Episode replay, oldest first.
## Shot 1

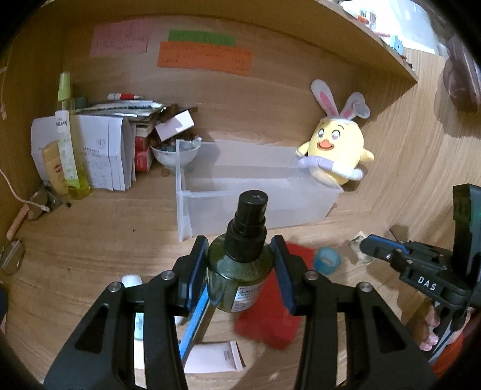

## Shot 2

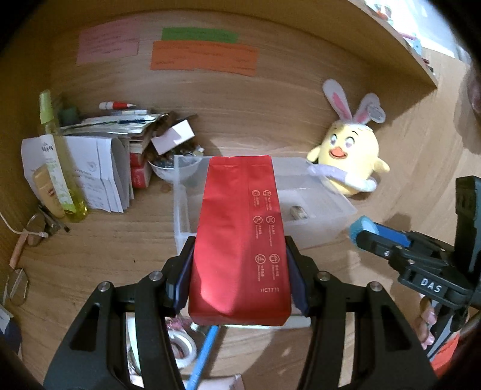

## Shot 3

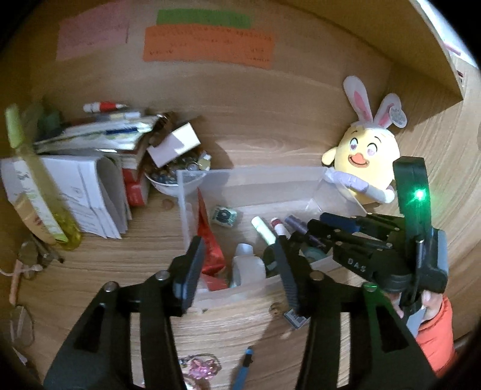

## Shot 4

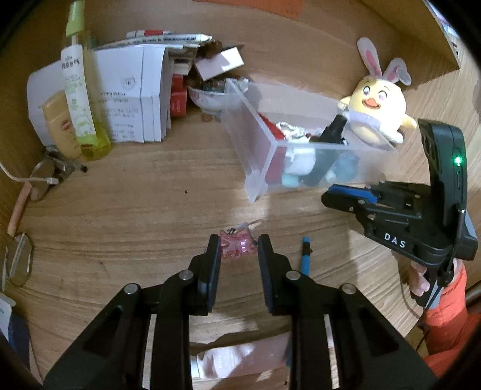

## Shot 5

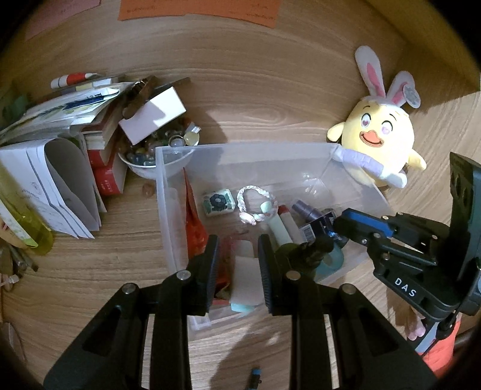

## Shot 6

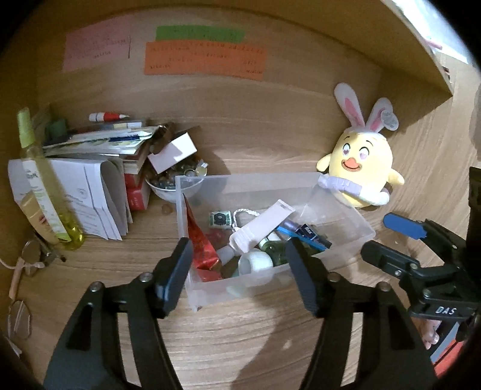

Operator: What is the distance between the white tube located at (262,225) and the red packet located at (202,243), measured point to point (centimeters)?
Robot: Between the white tube located at (262,225) and the red packet located at (202,243), the distance is 10.0 cm.
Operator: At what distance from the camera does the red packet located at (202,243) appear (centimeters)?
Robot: The red packet located at (202,243) sits 19.1 cm from the camera.
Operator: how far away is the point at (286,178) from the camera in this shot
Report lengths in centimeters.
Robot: From the viewpoint of this photo, the point at (286,178) is 30.8 cm away.
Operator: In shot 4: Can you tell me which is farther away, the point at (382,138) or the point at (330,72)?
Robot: Of the two, the point at (382,138) and the point at (330,72), the farther is the point at (330,72).
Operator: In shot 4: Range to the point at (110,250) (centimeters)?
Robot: The picture puts the point at (110,250) at a depth of 13.2 cm.
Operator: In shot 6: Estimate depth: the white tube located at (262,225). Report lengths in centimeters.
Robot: The depth of the white tube located at (262,225) is 26.0 cm.
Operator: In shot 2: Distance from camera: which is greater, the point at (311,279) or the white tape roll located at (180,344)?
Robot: Measured from the camera, the farther of the point at (311,279) and the white tape roll located at (180,344) is the white tape roll located at (180,344).
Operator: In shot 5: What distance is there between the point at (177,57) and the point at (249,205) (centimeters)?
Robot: Between the point at (177,57) and the point at (249,205), the distance is 22.3 cm.
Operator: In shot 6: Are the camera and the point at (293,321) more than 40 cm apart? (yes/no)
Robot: no
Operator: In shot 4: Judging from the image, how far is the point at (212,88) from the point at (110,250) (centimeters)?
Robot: The estimated distance from the point at (110,250) to the point at (212,88) is 25.7 cm.
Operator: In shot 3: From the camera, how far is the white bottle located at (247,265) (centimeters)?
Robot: The white bottle located at (247,265) lies at roughly 17.4 cm from the camera.
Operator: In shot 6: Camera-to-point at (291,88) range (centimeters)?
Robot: The range from the camera to the point at (291,88) is 31.1 cm.
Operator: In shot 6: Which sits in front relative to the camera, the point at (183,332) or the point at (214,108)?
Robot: Of the point at (183,332) and the point at (214,108), the one in front from the camera's view is the point at (183,332).
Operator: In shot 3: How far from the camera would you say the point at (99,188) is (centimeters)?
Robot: The point at (99,188) lies at roughly 15.2 cm from the camera.
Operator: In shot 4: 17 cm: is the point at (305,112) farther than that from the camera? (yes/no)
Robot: yes
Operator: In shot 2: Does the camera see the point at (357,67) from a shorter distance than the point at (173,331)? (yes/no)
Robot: no
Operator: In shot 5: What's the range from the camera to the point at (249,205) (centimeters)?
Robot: The point at (249,205) appears at a camera distance of 24.0 cm.
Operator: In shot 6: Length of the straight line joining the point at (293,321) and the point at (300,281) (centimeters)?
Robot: Measured point to point, the point at (293,321) and the point at (300,281) are 15.3 cm apart.
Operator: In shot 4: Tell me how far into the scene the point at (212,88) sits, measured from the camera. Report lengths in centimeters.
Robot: Relative to the camera, the point at (212,88) sits at a depth of 25.1 cm.
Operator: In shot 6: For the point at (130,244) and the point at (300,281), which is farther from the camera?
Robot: Looking at the point at (130,244) and the point at (300,281), the one further back is the point at (130,244).
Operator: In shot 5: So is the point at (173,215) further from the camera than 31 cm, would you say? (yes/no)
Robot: no
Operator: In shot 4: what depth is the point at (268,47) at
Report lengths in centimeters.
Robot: Looking through the camera, the point at (268,47) is about 28.2 cm away.
